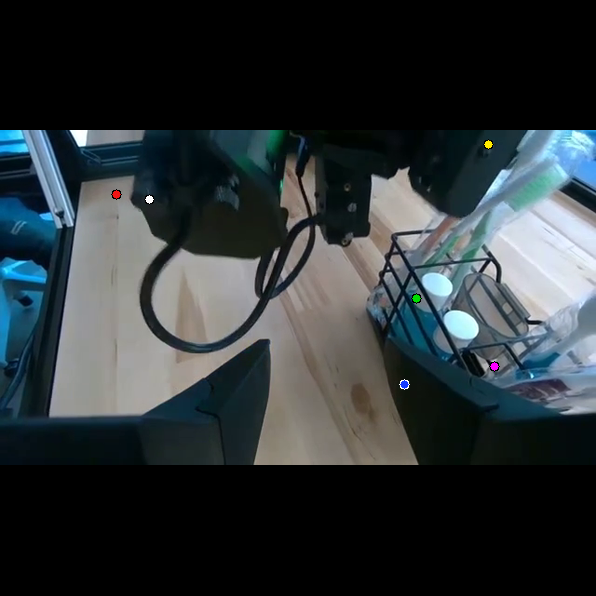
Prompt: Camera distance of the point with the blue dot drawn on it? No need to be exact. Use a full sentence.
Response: The camera is separated from the point with the blue dot drawn on it by 89 mm.

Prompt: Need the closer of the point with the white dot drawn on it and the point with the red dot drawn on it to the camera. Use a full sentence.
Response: Between the point with the red dot drawn on it and the point with the white dot drawn on it, the nearer to the camera turns out to be the point with the white dot drawn on it.

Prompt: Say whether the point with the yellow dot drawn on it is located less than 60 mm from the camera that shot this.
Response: No

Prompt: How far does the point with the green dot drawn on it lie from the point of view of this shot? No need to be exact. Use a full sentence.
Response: Relative to the camera, the point with the green dot drawn on it sits at a depth of 225 mm.

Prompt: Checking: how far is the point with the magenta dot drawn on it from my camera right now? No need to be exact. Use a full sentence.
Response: The point with the magenta dot drawn on it sits 230 mm from the camera.

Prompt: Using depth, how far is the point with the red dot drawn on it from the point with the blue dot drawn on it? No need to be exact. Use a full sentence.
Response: In the real scene, the point with the red dot drawn on it and the point with the blue dot drawn on it are separated by 489 mm, point to point.

